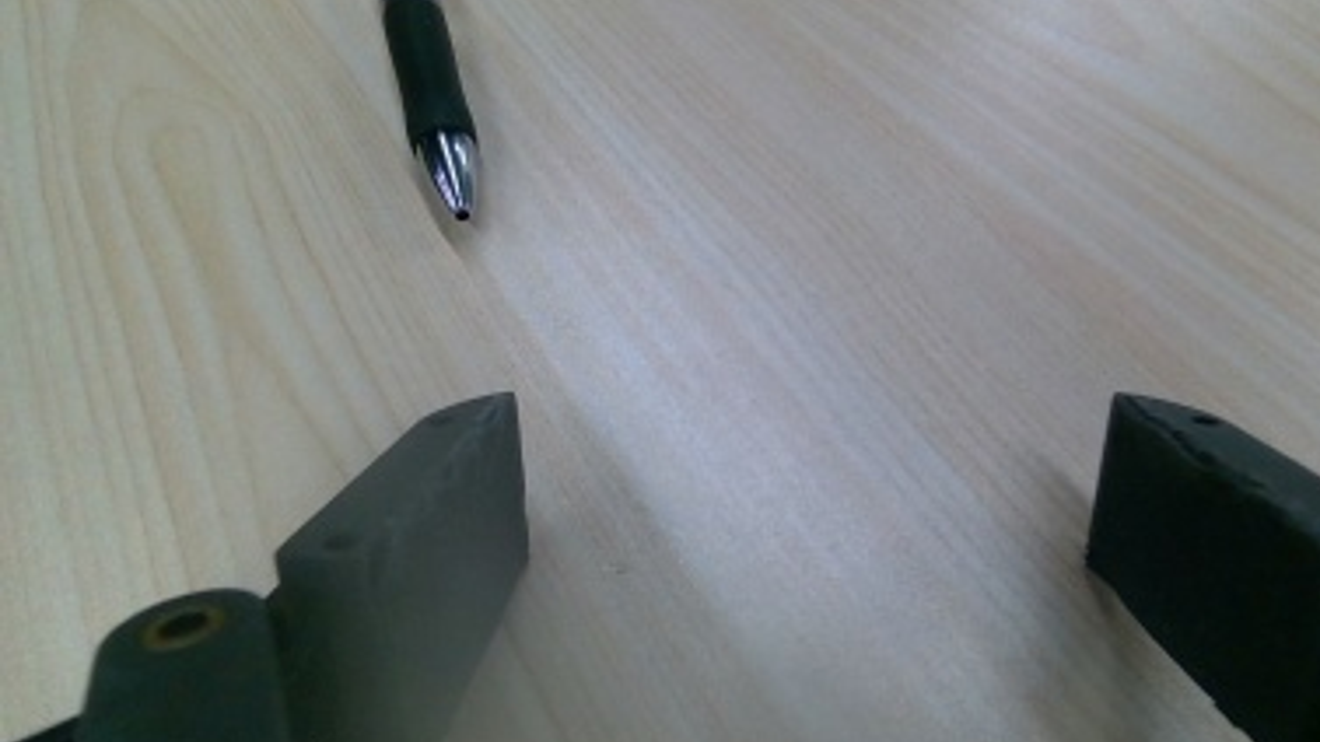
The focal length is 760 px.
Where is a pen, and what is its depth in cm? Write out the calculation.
Pixel: (435, 110)
Edges: (403, 103), (460, 87)
Span in pixels = sqrt((460 - 403)**2 + (103 - 87)**2) = 59 px
Real span ~ 1.1 cm
Depth = focal length * real span / span in pixels = 760 * 1.1 / 59 = 14.2 cm
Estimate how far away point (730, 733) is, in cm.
9.2
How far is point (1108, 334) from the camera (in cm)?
12.0
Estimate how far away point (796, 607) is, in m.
0.10
